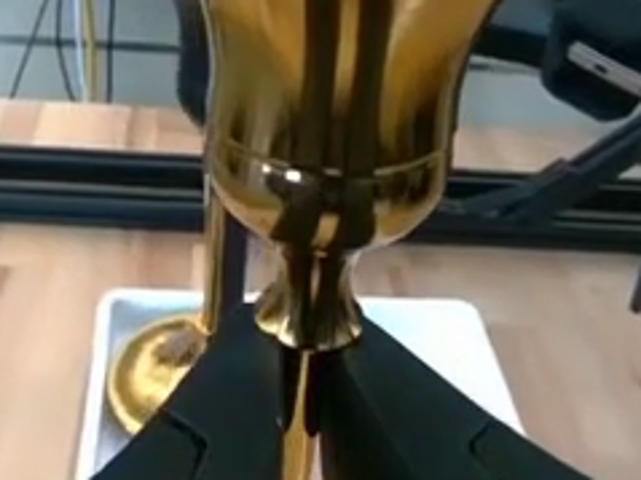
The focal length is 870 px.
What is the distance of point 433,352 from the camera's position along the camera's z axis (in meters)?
0.313

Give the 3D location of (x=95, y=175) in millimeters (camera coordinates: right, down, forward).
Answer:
(-170, -48, 636)

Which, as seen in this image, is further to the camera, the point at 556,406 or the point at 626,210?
the point at 626,210

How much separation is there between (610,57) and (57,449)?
0.318 m

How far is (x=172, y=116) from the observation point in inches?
28.64

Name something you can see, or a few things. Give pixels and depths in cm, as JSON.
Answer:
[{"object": "gold candle stick holder", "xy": [350, 52], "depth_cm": 7.8}]

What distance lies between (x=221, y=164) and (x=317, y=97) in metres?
0.015

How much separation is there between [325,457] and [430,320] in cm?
23.3

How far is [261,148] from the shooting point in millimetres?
86

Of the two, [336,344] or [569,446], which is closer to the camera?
[336,344]

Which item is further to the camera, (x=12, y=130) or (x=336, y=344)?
(x=12, y=130)

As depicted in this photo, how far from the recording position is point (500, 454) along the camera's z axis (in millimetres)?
71

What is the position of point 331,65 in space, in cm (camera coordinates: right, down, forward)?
(0.1, -1.6, 7.9)

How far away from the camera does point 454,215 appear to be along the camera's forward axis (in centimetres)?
62.3

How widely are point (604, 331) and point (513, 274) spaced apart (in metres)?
0.069

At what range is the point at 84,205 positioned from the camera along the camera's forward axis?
59.3 centimetres

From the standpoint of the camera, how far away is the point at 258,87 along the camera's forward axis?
8.2cm

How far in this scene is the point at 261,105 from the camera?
8.3 cm
